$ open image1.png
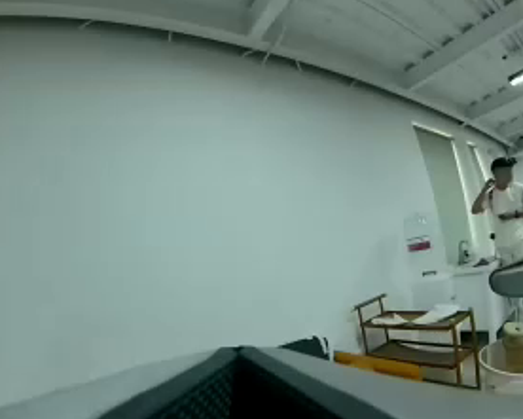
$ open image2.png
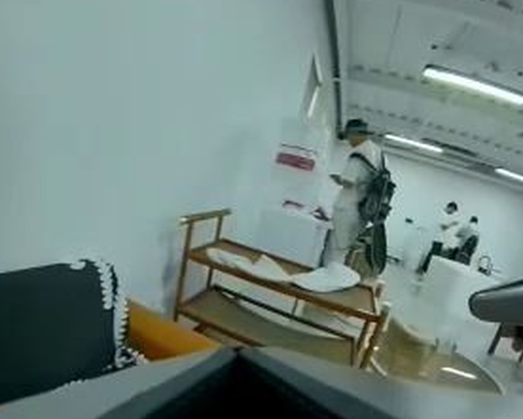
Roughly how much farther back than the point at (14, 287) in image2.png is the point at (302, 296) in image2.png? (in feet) The camera's distance to the point at (302, 296) in image2.png is greater than its distance to the point at (14, 287) in image2.png by 1.3 ft.
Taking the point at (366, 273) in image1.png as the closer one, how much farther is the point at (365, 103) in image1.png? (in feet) The difference in camera distance, the point at (365, 103) in image1.png minus the point at (366, 273) in image1.png, is 1.8 ft.
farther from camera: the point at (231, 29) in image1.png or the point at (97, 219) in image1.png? Comparing the point at (97, 219) in image1.png and the point at (231, 29) in image1.png, the more distant object is the point at (231, 29) in image1.png.
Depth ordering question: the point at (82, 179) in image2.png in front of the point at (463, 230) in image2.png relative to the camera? yes
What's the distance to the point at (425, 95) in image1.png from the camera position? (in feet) In camera coordinates, the point at (425, 95) in image1.png has a depth of 9.8 ft.
